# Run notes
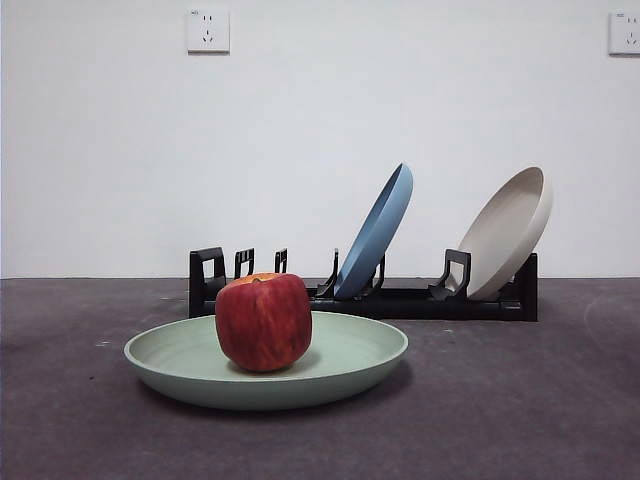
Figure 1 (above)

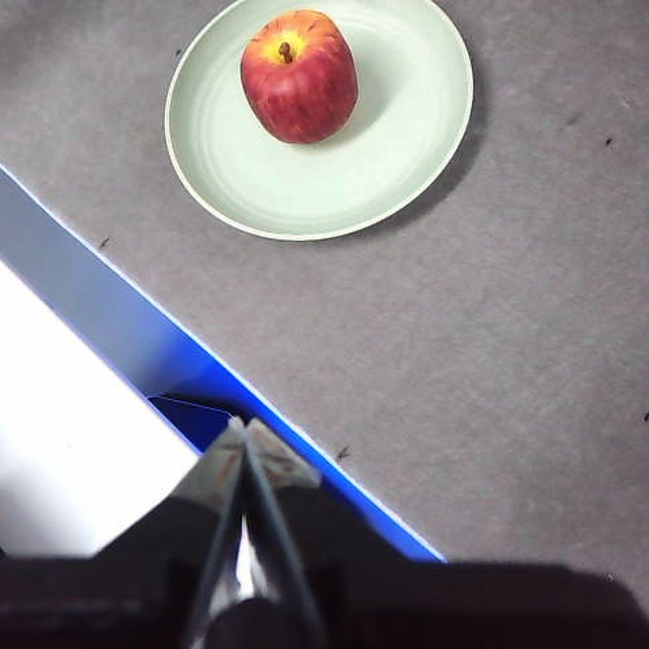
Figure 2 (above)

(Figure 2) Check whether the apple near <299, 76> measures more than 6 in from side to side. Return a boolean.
False
